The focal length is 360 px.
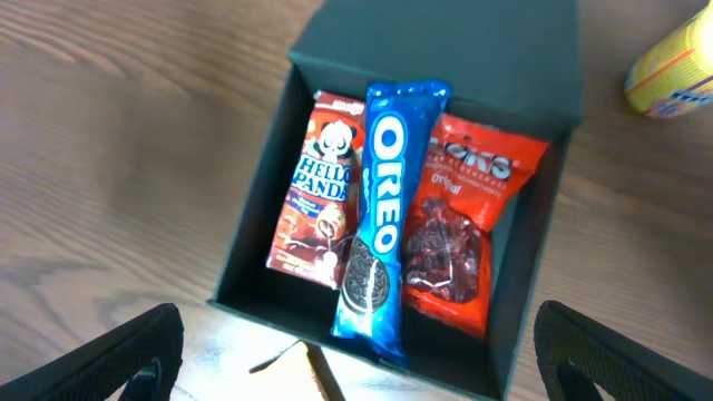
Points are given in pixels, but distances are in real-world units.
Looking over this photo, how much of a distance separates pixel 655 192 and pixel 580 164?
0.198 ft

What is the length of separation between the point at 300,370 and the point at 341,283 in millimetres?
84

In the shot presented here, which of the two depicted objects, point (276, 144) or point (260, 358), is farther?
point (260, 358)

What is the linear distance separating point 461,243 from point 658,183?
6.90 inches

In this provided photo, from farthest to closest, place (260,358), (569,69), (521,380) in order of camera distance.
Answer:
(260,358) > (521,380) > (569,69)

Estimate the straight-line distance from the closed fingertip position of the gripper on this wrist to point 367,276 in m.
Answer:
0.13

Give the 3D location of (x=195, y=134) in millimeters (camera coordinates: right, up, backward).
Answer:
(-150, 61, -342)

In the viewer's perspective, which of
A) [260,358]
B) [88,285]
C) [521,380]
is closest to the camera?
[521,380]

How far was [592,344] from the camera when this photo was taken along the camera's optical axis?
2.79 inches

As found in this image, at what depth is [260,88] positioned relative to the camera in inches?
13.40

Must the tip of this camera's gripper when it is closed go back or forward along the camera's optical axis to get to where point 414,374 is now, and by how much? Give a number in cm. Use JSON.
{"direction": "forward", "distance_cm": 12.4}

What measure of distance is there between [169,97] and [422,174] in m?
0.26

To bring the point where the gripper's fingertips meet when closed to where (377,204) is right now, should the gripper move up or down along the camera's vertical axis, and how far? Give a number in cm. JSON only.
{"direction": "up", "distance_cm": 3.1}

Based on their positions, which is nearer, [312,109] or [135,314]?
[312,109]

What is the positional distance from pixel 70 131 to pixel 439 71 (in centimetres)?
35.9

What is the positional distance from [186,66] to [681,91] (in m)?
0.41

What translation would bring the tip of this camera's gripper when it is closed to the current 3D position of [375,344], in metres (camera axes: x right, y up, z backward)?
(0.014, -0.055, -0.127)

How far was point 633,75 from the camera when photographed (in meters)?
0.29

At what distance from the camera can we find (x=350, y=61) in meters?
0.25

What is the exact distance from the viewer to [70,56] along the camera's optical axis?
369mm

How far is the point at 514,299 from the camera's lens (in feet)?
0.79

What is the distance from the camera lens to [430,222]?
0.27m

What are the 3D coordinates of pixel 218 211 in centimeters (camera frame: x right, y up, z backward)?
(-12.2, -1.1, -32.9)

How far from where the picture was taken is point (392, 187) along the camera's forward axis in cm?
22.5

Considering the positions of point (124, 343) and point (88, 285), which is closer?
point (124, 343)

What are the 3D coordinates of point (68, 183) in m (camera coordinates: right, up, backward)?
(-0.278, 0.015, -0.350)

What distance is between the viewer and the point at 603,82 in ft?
1.00
